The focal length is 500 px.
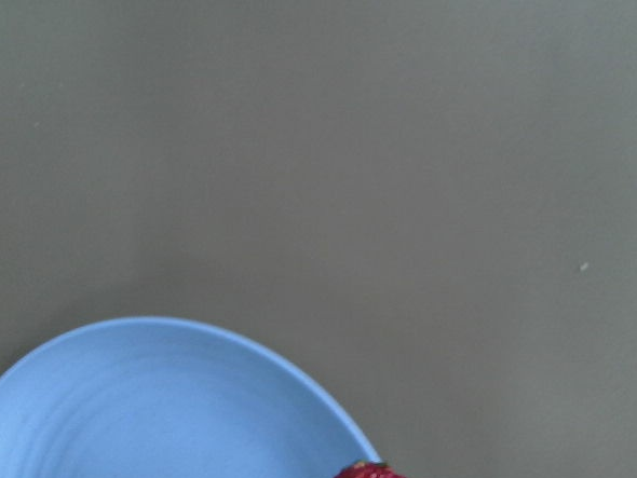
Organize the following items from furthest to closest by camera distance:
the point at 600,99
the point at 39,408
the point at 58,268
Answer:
1. the point at 58,268
2. the point at 39,408
3. the point at 600,99

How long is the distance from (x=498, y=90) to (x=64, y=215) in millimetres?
222

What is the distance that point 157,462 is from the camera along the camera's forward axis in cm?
24.3

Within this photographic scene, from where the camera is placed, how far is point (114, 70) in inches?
10.14

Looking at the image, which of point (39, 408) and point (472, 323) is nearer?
point (472, 323)

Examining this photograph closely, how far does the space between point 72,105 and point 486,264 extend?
222 mm

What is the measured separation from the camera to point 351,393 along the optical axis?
0.228 m

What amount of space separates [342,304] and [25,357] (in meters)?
0.147

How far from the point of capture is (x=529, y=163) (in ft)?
0.702

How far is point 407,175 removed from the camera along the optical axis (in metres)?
0.225

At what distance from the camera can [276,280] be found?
0.237 m

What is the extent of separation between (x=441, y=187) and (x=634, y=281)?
88 mm

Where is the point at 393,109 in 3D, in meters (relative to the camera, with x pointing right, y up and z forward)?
(0.034, 0.059, 0.227)

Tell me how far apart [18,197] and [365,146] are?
187 mm

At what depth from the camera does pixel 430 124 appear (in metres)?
0.223

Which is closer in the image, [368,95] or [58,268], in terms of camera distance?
[368,95]

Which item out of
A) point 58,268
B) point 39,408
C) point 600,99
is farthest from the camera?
point 58,268

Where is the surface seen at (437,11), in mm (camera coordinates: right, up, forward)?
(54, 103, 224)

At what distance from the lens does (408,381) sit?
0.731ft

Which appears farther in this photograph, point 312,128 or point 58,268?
point 58,268

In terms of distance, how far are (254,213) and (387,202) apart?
0.064 metres

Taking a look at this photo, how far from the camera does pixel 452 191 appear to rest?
0.221 metres

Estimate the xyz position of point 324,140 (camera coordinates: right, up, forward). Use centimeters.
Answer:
(0.3, 4.6, 23.4)
